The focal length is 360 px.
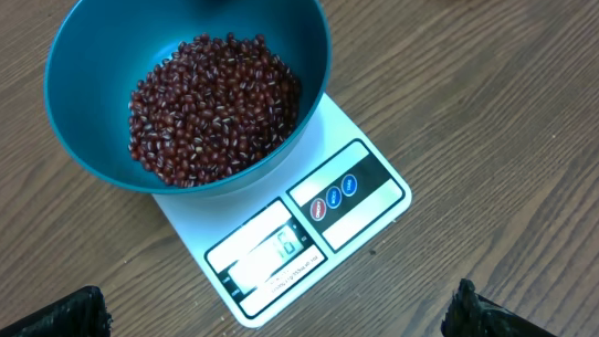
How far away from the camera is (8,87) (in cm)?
32.5

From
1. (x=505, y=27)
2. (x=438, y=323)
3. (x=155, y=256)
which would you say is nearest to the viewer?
(x=438, y=323)

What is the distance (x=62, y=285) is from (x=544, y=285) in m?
0.350

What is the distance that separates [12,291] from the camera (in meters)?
0.260

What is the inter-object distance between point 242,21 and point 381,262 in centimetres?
20.6

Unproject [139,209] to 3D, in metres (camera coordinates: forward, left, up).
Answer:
(0.279, 0.127, -0.033)

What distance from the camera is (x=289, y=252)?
24.8cm

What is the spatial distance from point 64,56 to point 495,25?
0.341 m

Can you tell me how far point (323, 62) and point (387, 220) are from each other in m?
0.119

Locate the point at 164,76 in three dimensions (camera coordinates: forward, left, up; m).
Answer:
(0.265, 0.101, 0.068)

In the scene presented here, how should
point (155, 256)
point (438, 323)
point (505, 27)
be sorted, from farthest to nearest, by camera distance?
1. point (505, 27)
2. point (155, 256)
3. point (438, 323)

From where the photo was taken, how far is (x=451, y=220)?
0.269m

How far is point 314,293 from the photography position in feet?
0.832

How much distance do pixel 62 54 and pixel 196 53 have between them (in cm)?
8.5

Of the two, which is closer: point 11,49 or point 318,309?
point 318,309

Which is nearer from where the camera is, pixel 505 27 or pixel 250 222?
pixel 250 222

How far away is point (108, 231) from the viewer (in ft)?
0.896

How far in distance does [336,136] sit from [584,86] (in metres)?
0.211

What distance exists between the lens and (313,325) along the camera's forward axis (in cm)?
24.6

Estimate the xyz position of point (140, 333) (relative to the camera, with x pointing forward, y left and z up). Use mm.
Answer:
(247, 114, -118)

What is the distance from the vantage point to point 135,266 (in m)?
0.263

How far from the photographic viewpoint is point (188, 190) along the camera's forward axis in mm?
176

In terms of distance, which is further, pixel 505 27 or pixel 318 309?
pixel 505 27
